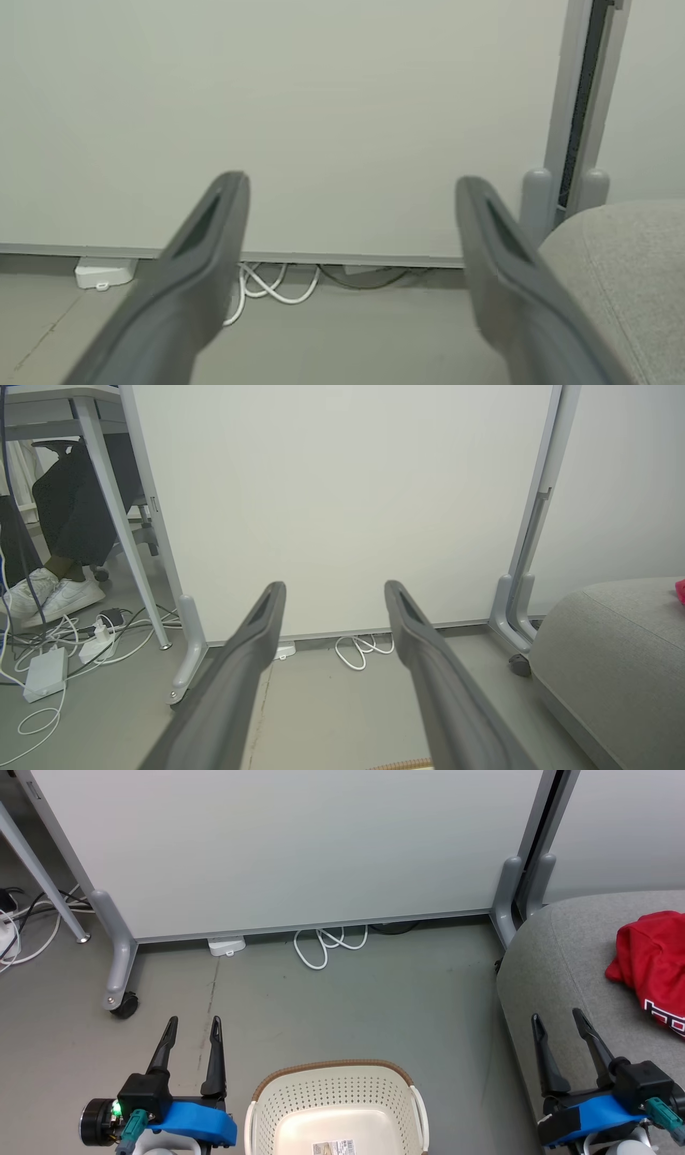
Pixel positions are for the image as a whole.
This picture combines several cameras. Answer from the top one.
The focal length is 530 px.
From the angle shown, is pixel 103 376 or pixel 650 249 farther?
pixel 650 249

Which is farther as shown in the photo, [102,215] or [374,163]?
[102,215]

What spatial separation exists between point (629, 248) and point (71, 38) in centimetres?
72.6

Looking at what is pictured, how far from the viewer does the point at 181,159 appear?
800 millimetres

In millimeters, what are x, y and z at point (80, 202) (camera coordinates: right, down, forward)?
(-423, 15, 858)

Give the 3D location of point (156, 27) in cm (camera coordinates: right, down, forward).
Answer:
(-25.2, -22.3, 70.3)

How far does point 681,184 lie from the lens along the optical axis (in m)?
0.737

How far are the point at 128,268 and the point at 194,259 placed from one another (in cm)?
93.5

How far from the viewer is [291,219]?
0.834 m

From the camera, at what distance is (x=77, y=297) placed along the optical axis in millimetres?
910

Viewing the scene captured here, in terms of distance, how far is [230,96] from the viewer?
0.742 m

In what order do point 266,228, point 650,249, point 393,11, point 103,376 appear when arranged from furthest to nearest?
point 266,228
point 393,11
point 650,249
point 103,376

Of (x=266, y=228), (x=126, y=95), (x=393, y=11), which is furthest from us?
(x=266, y=228)

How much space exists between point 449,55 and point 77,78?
526 mm

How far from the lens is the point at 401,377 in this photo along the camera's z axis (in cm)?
74.2

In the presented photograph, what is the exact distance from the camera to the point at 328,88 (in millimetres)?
721

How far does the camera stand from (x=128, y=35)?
0.712 m

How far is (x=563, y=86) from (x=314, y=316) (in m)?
0.508

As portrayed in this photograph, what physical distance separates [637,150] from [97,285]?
89.1 centimetres

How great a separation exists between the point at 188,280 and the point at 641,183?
0.803 metres

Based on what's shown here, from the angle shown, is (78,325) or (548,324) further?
(78,325)

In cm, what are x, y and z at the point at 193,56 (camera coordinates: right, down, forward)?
(-20.5, -18.7, 71.8)

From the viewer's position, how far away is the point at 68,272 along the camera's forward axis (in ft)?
3.184
